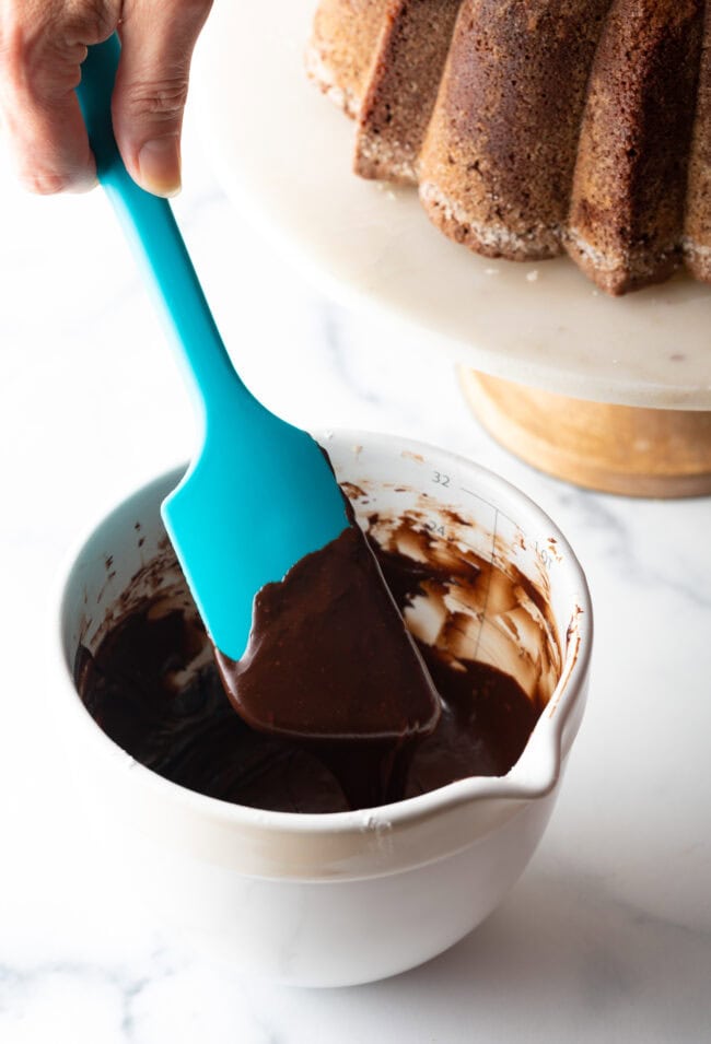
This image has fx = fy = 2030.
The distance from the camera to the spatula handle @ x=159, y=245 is 60.5 centimeters.
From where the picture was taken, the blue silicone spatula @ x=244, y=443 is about 61.6 centimeters away.
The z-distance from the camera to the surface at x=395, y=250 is 70.9 centimeters.
